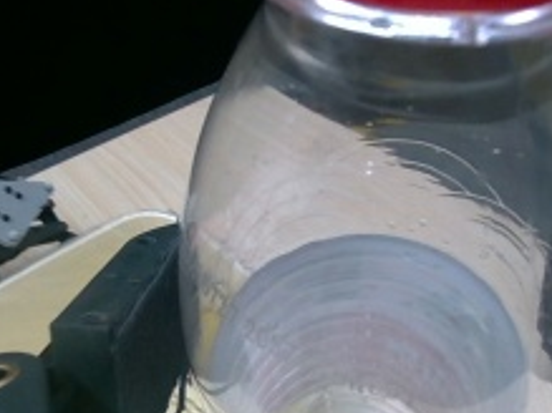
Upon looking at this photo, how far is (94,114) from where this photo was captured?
3.735 ft

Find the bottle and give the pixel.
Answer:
(394, 285)

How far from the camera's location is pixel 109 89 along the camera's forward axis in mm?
1132

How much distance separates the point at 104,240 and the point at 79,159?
0.306 m

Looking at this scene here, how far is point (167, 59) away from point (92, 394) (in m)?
1.183

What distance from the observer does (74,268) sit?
31.1 cm

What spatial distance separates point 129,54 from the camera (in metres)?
1.116

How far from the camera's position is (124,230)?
32.1 cm

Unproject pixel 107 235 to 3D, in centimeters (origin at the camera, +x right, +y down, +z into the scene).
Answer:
(-9.4, 1.6, 31.6)

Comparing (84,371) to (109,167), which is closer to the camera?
(84,371)

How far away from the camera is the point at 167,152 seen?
0.599 metres

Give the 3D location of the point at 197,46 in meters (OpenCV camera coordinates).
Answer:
(-0.167, -0.348, 1.221)

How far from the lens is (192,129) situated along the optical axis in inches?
24.73

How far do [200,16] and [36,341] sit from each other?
98.9cm

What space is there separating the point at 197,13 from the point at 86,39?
0.247m

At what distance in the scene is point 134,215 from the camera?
322 mm
